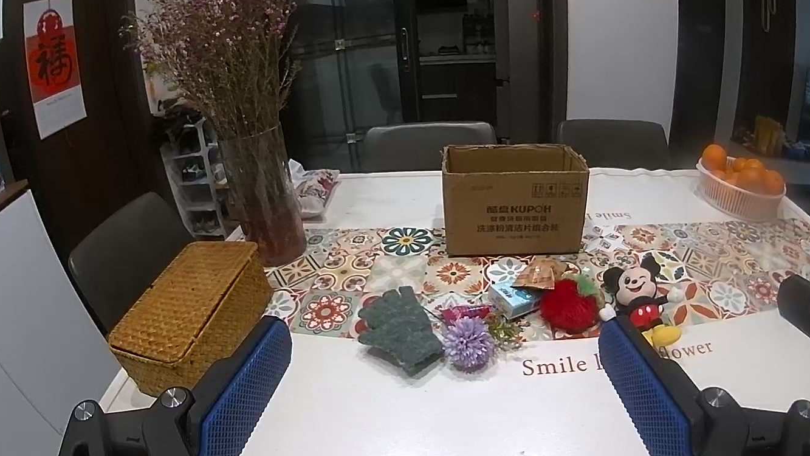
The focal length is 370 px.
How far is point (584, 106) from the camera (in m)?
1.64
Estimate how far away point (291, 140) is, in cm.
196.5
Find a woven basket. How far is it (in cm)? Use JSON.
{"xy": [207, 300], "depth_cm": 40.6}
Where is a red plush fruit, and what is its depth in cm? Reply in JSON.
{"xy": [565, 308], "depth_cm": 44.8}
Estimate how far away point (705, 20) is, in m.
2.38
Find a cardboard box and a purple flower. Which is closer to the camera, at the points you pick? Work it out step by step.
Cardboard box: at (508, 198), depth ≈ 57.1 cm
Purple flower: at (467, 338), depth ≈ 40.5 cm
Comparison: 40.5 < 57.1
Answer: purple flower
